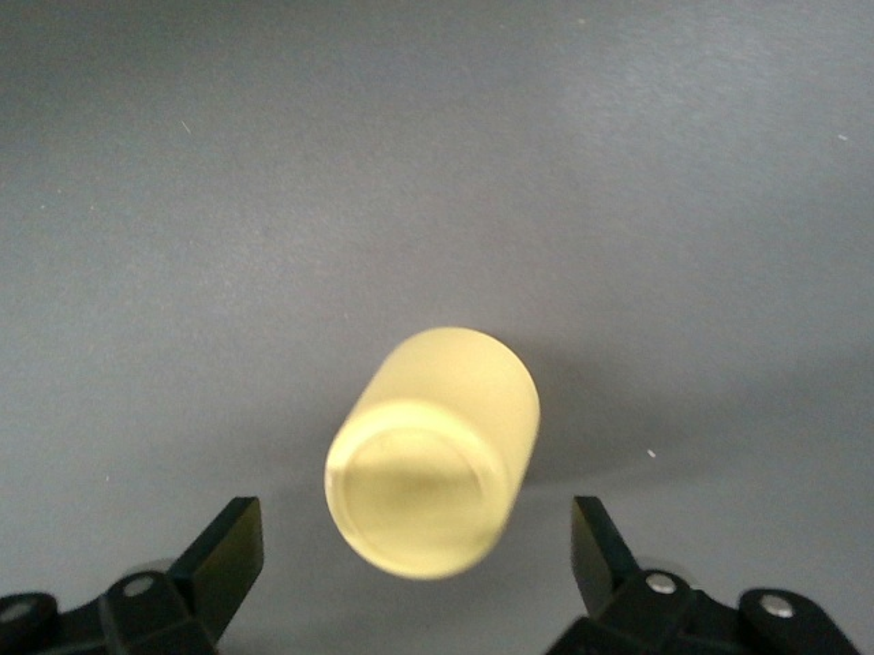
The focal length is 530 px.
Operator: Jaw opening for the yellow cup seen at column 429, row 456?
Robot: 0.055 m
